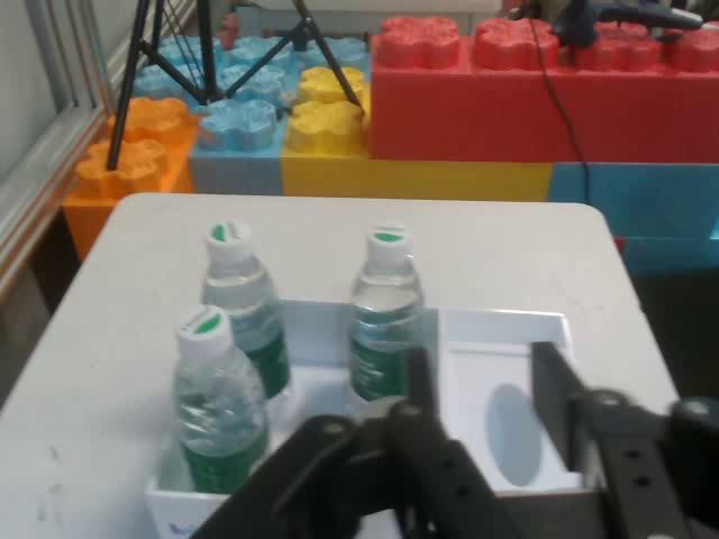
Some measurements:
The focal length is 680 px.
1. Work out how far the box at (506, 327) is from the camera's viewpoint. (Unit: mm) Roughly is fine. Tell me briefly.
From the lens, the box at (506, 327) is about 588mm away.
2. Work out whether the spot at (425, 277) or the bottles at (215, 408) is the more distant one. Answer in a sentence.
Between the bottles at (215, 408) and the spot at (425, 277), the one that lies farther from the camera is the spot at (425, 277).
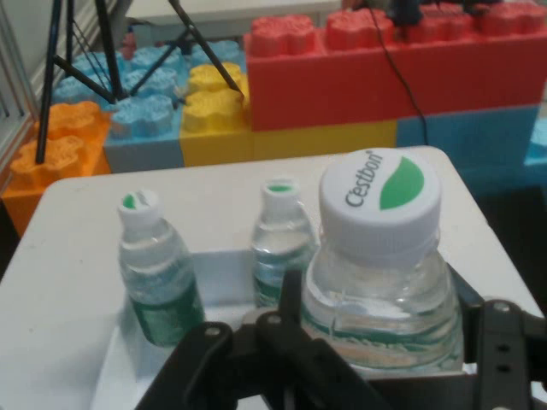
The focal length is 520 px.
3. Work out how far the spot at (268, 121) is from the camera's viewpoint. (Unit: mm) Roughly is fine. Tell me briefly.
From the lens, the spot at (268, 121) is about 1042mm away.
